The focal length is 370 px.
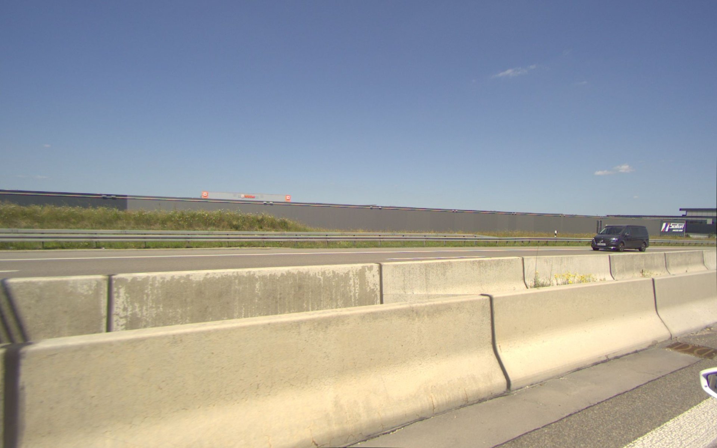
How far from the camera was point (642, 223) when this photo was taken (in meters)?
28.9

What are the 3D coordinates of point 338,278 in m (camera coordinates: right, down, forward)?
(-0.33, 0.73, 5.35)

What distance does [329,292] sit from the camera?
530 cm

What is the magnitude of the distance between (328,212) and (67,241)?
5434cm

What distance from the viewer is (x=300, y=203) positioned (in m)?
68.1

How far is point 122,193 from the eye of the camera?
53697mm

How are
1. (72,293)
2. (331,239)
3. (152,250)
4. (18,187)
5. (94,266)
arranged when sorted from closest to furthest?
(72,293)
(94,266)
(152,250)
(331,239)
(18,187)

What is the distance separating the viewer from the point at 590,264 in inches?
354

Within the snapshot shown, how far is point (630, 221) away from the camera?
29.2 metres

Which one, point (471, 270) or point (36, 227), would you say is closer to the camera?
point (471, 270)

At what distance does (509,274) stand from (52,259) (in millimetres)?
13857

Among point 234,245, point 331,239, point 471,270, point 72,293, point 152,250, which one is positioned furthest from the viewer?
point 331,239

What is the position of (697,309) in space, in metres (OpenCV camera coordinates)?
(5.53, 1.31, 6.04)

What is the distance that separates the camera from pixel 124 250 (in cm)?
1626

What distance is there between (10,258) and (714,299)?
60.6 feet

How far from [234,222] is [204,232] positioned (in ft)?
12.6

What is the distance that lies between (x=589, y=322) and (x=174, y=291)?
499 centimetres

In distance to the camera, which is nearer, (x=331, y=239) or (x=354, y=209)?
(x=331, y=239)

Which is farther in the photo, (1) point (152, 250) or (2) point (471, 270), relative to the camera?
(1) point (152, 250)

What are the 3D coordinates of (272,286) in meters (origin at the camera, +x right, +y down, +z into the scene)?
(-1.17, 0.76, 4.84)

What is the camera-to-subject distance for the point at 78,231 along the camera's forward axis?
18548 mm

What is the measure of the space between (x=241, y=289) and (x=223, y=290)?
228 mm

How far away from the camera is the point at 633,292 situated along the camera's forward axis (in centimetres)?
519
